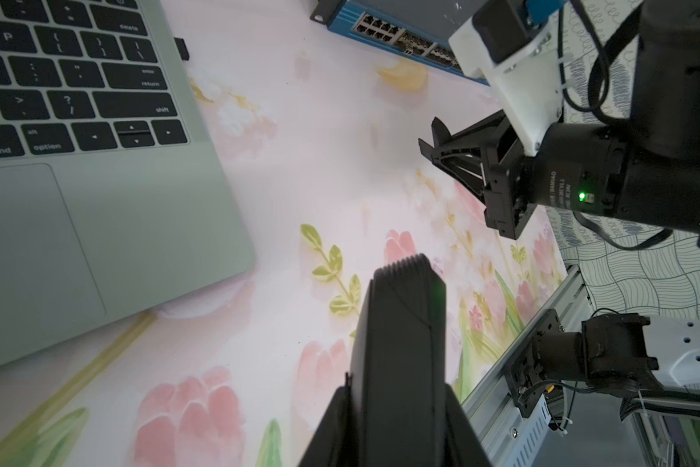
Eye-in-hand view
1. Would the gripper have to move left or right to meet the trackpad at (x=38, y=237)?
left
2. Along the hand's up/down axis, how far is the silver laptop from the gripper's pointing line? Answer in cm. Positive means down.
-1.5
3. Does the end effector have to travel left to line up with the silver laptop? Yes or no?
Yes
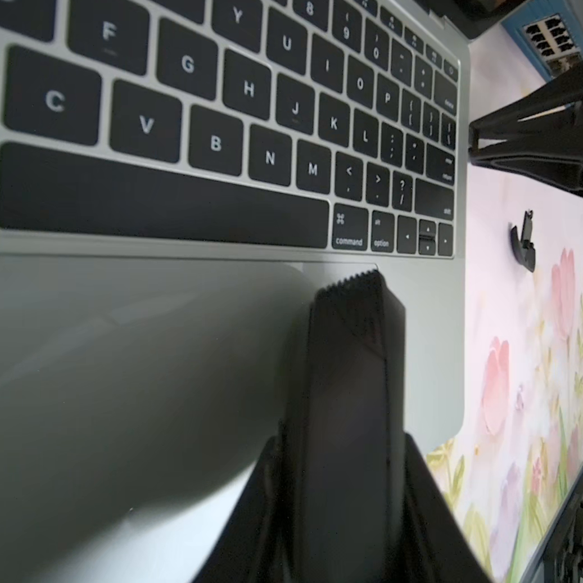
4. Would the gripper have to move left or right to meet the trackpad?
left
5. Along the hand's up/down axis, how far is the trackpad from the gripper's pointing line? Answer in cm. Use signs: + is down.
-2.2
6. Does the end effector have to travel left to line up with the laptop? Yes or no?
Yes
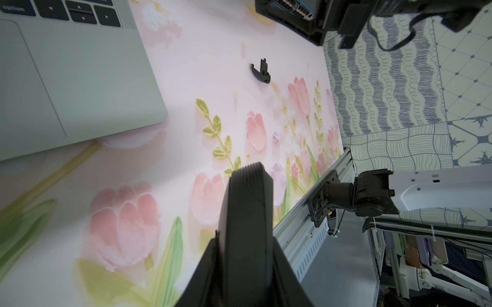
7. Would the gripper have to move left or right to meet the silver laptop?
left
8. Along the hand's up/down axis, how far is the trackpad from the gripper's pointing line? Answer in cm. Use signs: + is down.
-4.1
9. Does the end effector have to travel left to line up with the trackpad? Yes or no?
Yes
